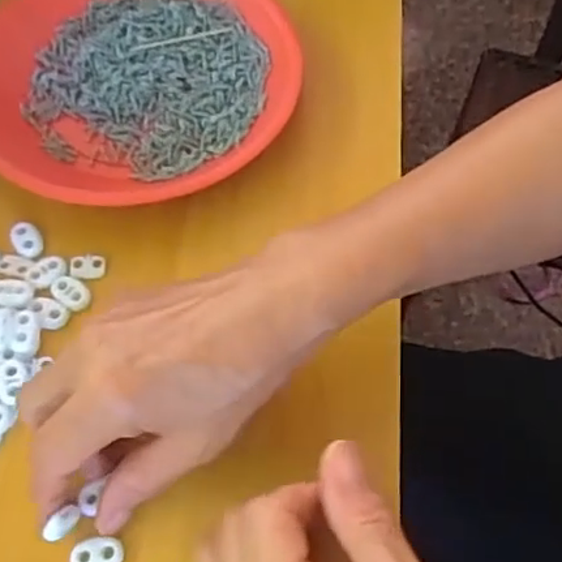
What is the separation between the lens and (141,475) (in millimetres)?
302

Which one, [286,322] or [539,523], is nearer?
[286,322]

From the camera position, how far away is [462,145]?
342 millimetres

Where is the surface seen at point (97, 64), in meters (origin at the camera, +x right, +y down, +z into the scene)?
(-0.112, -0.132, 0.447)

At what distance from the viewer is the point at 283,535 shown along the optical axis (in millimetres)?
258

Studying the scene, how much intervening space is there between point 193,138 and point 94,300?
0.113 metres

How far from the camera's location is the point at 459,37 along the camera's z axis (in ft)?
3.914

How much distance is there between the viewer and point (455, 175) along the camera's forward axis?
12.93 inches

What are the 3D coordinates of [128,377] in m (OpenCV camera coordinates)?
(-0.058, 0.037, 0.277)

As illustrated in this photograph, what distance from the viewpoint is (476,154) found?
0.331m

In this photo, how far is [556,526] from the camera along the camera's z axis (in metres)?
0.385

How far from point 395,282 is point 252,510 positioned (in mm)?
112

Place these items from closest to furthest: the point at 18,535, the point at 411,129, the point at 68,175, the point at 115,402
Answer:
the point at 115,402 → the point at 18,535 → the point at 68,175 → the point at 411,129

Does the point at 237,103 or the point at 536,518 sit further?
the point at 237,103

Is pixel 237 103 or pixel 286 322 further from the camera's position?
pixel 237 103

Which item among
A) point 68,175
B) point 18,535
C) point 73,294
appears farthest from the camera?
point 68,175

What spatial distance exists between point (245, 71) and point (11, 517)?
0.281 metres

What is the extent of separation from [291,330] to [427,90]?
95.8 cm

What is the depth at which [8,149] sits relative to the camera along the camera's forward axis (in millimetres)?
406

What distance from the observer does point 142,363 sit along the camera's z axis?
279 millimetres

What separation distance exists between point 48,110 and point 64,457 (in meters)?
0.237

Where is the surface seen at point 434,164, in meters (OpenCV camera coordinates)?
(0.071, -0.053, 0.336)

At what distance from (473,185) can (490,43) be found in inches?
37.62
